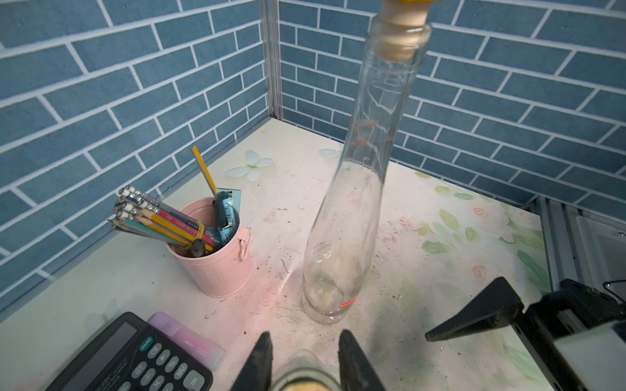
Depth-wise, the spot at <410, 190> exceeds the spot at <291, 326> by 18.5cm.
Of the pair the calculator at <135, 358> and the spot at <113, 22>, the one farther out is the spot at <113, 22>.
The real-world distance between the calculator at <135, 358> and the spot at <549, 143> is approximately 77.9cm.
